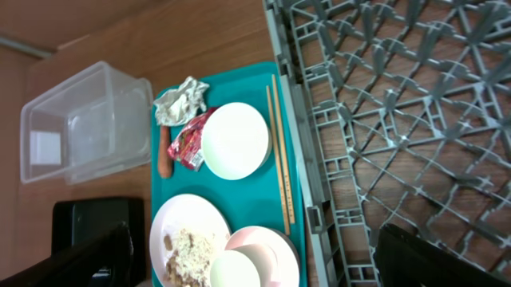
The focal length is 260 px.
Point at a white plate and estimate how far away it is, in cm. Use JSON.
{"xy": [188, 212], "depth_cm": 47.1}
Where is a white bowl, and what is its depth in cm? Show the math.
Pixel: (236, 138)
Edges: (218, 109), (251, 173)
Span in pixels = sqrt((251 - 218)^2 + (173 - 109)^2) = 72 px
Real span ≈ 11.6 cm
Distance from the camera = focal length * real span / span in pixels = 260 * 11.6 / 72 = 41.9 cm
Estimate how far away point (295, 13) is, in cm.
41.6
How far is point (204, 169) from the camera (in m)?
0.476
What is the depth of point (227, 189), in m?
0.448
